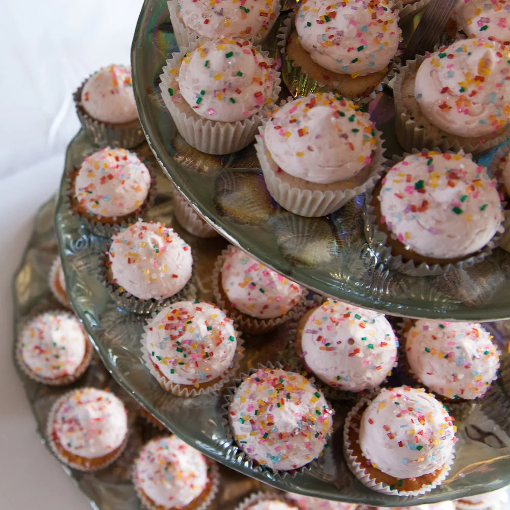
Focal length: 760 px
How far is the white fluted paper liner near x=309, y=190 to the silver foil cupcake liner near x=244, y=318, in inches? No need to be exact.
4 inches
Pixel x=452, y=341 is how far from the mini cupcake near x=433, y=214, in inches? No need to be exact.
4 inches
Which sits in front relative to the camera, the mini cupcake near x=433, y=214 or the silver foil cupcake liner near x=244, y=318?
The mini cupcake
